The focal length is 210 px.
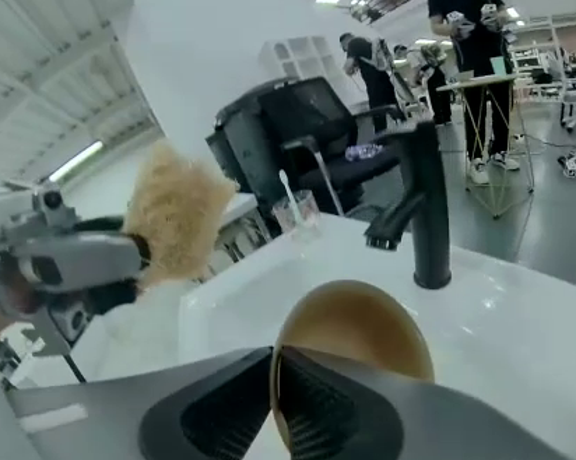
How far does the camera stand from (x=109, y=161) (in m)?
3.684

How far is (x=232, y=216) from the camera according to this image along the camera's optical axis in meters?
1.025

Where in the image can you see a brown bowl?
(364, 325)

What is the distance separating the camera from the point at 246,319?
1.061ft

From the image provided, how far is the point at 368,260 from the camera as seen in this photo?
32.6cm

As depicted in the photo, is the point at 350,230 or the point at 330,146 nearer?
the point at 350,230

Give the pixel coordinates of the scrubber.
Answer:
[178, 223]

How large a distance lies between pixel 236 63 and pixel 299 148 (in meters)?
1.995

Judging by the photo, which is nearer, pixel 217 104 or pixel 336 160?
pixel 336 160

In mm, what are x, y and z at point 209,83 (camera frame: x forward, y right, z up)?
(2102, -885, 1708)

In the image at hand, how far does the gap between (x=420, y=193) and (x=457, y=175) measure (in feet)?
5.981

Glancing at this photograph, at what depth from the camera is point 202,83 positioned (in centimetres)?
206.4

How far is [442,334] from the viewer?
0.573 feet

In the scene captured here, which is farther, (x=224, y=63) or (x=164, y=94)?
(x=224, y=63)

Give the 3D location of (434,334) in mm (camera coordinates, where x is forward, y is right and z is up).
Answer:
(180, 152, -105)

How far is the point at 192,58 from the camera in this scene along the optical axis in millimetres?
1945

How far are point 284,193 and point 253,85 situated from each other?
187.7cm

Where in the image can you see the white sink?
(562,341)

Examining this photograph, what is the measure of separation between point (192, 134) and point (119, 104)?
278.4cm

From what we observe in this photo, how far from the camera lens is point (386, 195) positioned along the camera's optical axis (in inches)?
65.76
